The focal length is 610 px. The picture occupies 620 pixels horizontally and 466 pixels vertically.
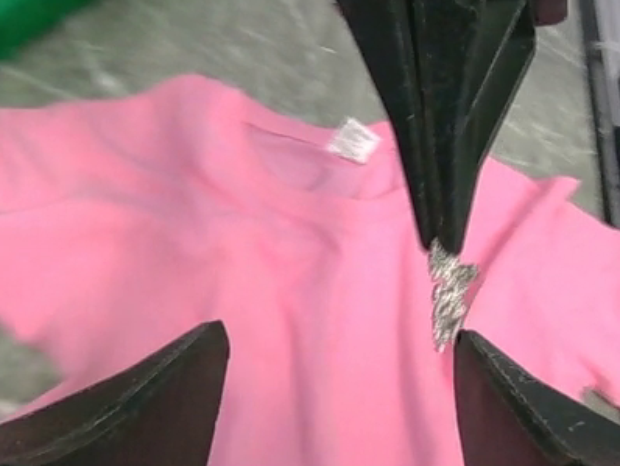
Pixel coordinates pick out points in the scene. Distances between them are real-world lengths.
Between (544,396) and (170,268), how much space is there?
318 millimetres

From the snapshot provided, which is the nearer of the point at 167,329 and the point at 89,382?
the point at 89,382

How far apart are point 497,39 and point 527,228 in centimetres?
33.6

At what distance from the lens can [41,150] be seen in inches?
15.89

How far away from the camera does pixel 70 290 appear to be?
1.185ft

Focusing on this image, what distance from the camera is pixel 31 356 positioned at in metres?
0.35

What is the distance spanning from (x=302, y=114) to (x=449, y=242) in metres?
0.33

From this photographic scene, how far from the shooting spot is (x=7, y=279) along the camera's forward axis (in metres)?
0.35

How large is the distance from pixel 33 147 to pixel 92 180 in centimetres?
4.0

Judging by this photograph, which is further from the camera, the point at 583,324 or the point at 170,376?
the point at 583,324

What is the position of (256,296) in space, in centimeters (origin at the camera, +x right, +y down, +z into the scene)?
(-3.4, 4.2, 40.2)

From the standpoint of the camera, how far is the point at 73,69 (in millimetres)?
446

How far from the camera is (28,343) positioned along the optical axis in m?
0.35

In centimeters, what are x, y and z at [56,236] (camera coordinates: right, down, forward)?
(-14.7, 0.2, 37.0)

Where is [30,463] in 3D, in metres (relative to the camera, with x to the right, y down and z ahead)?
(-0.031, 0.025, 0.068)

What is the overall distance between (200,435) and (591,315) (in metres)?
0.43

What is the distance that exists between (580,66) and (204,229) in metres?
0.47

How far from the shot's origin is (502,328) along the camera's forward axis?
1.461 feet

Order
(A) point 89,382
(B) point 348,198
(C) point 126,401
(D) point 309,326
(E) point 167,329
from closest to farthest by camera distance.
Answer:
(C) point 126,401
(A) point 89,382
(E) point 167,329
(D) point 309,326
(B) point 348,198

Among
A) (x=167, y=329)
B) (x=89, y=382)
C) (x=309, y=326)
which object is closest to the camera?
(x=89, y=382)

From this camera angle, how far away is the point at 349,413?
38.3cm

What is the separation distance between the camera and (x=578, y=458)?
0.227 feet

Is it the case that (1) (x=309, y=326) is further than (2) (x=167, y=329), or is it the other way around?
(1) (x=309, y=326)
